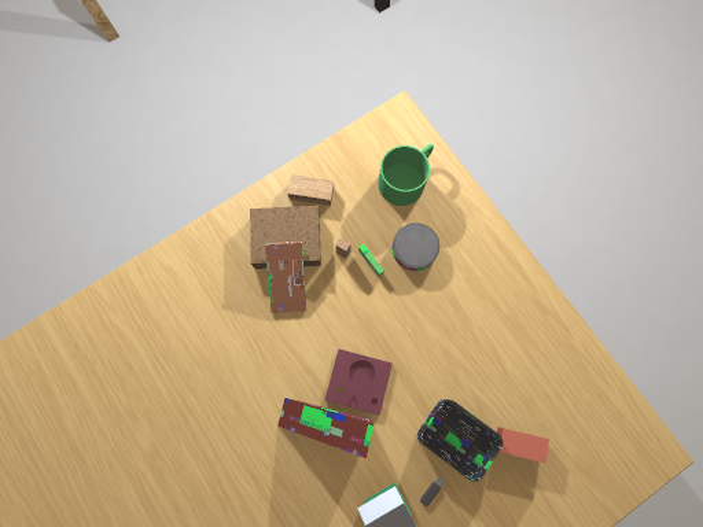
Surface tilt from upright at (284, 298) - 62°
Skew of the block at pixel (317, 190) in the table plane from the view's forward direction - 82°
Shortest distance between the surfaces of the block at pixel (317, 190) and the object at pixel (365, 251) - 10.3 cm
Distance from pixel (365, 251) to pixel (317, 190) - 14.7 cm
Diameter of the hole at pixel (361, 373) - 4.6 cm
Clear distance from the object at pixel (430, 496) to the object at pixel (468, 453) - 2.6 cm
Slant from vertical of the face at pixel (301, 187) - 89°
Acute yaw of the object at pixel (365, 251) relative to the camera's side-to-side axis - 53°
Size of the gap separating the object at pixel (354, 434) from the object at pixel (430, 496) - 12.6 cm
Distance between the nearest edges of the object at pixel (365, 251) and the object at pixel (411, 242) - 3.2 cm
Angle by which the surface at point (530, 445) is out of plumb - 90°
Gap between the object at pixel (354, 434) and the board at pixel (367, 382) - 1.0 cm
